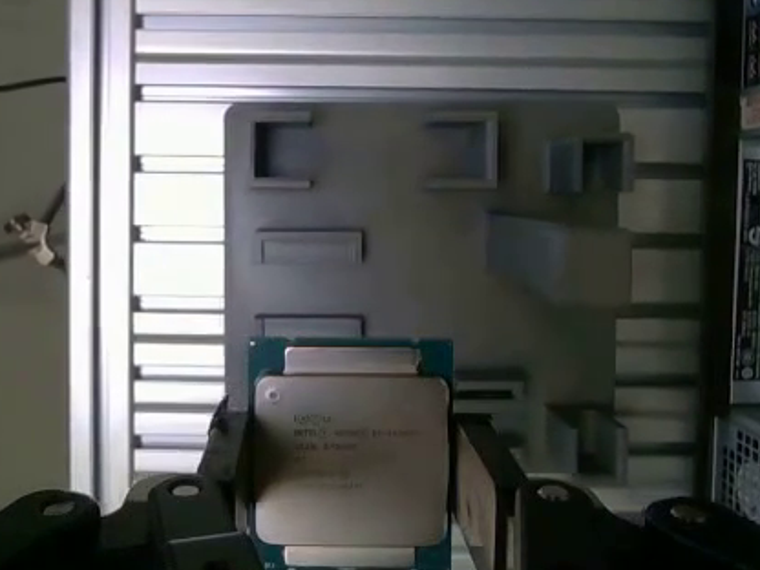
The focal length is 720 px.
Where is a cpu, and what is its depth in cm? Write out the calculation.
Position in the image: (349, 450)
Endpoints: (349, 342), (349, 569)
Size in the image = 569 - 342 = 227 px
Real size ≈ 5.0 cm
Depth = focal length · real size / size in the image = 720 · 5.0 / 227 = 15.9 cm
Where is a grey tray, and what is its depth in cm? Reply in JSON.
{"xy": [421, 183], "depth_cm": 39.7}
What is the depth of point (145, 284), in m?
0.410
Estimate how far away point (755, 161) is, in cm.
38.1
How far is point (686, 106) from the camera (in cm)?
39.9
